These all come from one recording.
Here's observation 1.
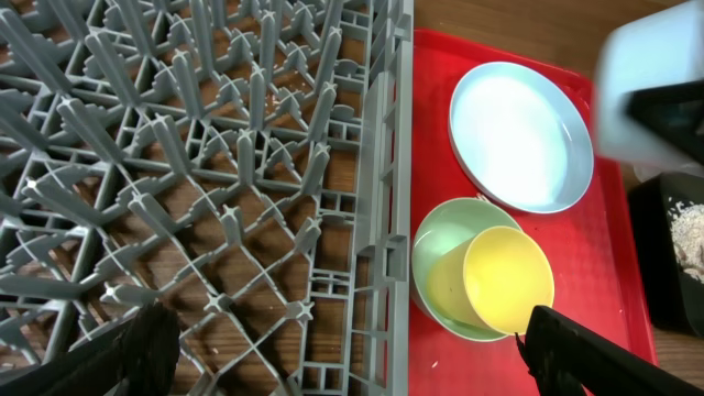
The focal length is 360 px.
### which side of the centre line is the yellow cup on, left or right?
right

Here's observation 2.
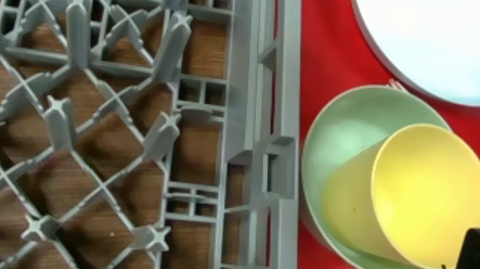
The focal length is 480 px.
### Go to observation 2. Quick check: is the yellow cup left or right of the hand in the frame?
right

